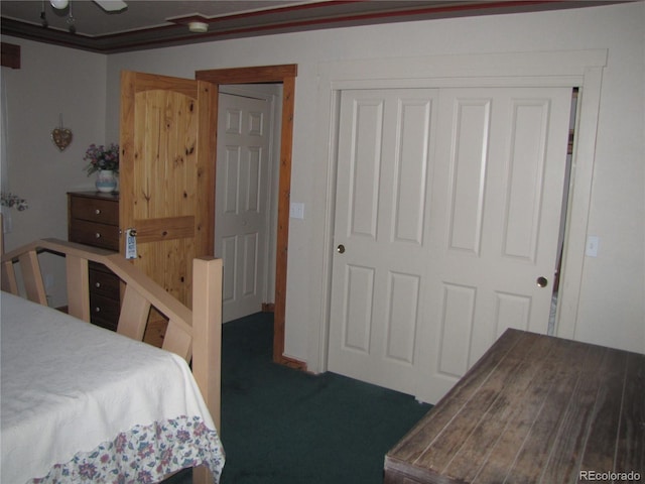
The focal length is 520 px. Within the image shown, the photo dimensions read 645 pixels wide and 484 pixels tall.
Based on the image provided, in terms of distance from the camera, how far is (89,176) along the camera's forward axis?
15.3ft

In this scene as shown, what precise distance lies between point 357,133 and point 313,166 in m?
0.36

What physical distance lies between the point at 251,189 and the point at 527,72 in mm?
2605

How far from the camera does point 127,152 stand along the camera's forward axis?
336cm

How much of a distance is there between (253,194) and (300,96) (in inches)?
55.7

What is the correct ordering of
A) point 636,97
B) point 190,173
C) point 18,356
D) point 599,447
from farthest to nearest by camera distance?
point 190,173
point 636,97
point 18,356
point 599,447

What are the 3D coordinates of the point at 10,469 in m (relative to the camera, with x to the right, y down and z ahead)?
(-0.79, 0.58, 1.33)

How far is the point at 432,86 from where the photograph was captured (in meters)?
2.99

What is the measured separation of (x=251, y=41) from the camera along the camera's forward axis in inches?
143

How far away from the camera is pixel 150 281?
2109mm

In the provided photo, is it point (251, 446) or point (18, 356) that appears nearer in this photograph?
point (18, 356)

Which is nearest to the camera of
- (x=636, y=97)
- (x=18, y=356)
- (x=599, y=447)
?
(x=599, y=447)

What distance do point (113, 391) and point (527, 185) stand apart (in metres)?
2.26

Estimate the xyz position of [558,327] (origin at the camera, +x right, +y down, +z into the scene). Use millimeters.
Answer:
(1239, 447, 2750)

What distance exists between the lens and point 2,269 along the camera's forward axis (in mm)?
2738

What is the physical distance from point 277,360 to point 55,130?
263 cm

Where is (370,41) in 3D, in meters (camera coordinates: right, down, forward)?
(0.29, -1.20, 3.15)

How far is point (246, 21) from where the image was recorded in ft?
10.7

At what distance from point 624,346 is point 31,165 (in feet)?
14.1

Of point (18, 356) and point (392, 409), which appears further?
point (392, 409)

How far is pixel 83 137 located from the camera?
455 centimetres

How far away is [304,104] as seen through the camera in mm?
3451
